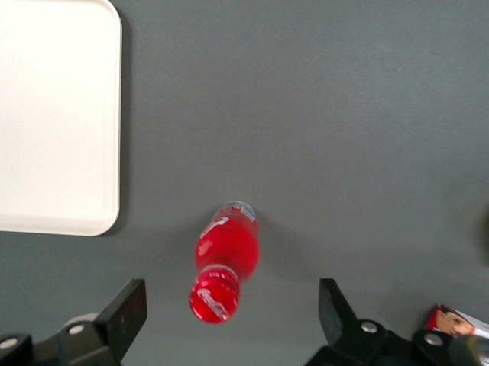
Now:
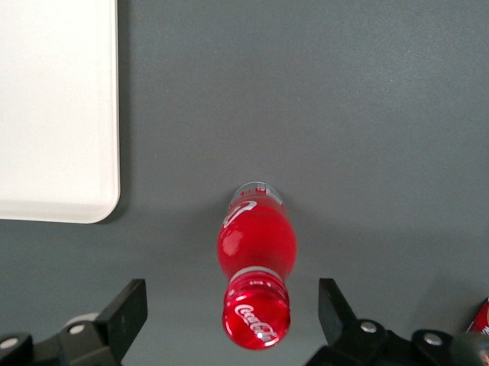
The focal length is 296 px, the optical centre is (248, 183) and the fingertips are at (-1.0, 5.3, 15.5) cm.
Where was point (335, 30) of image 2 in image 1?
[300, 75]
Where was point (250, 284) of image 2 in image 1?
[210, 276]
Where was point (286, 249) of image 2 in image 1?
[247, 255]
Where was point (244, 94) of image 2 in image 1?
[225, 127]
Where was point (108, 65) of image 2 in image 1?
[112, 104]
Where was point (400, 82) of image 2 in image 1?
[354, 118]
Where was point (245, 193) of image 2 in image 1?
[223, 210]
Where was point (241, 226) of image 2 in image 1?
[212, 236]
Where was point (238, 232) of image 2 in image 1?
[210, 241]
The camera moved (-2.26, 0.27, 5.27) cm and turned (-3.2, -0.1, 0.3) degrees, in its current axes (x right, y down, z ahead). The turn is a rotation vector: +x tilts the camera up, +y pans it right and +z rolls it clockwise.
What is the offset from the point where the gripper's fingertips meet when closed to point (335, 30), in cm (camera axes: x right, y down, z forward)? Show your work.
Match in image 1: (300, 75)
Lens distortion: small
Corrected for the turn = (300, 75) rotated by (3.2, 0.1, -0.3) degrees = (301, 56)
Shift in x = 301 - 335 = -34 px
Pixels from centre = 301 - 248 = 53 px
Depth = (focal length * move right - pixels from centre * move ahead) / shift = (296 * (-2.26) - 53 * 5.27) / (-34) = (-668.96 - 279.31) / (-34) = -948.27 / (-34) = 27.9 cm
Right of the camera: about 8.4 cm
Down from the camera: about -14.7 cm
Offset = (right, down, depth) - fingertips = (8.4, -14.7, 27.9) - (-1.0, 5.3, 15.5) = (9.4, -20.0, 12.4) cm
Between the fingers? no
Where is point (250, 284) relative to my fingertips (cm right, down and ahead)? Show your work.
Match in image 1: (210, 276)
Lens distortion: small
Corrected for the turn = (210, 276) rotated by (3.2, 0.1, -0.3) degrees = (212, 258)
Shift in x = 212 - 250 = -38 px
Pixels from centre = 212 - 248 = -36 px
Depth = (focal length * move right - pixels from centre * move ahead) / shift = (296 * (-2.26) - (-36) * 5.27) / (-38) = (-668.96 - (-189.72)) / (-38) = -479.24 / (-38) = 12.6 cm
Right of the camera = (x - centre x) * depth / focal length = (250 - 248) * 12.6 / 296 = 0.1 cm
Down from the camera = (y - centre y) * depth / focal length = (284 - 183) * 12.6 / 296 = 4.3 cm
Offset = (right, down, depth) - fingertips = (0.1, 4.3, 12.6) - (-1.0, 5.3, 15.5) = (1.1, -1.0, -2.9) cm
Between the fingers? maybe
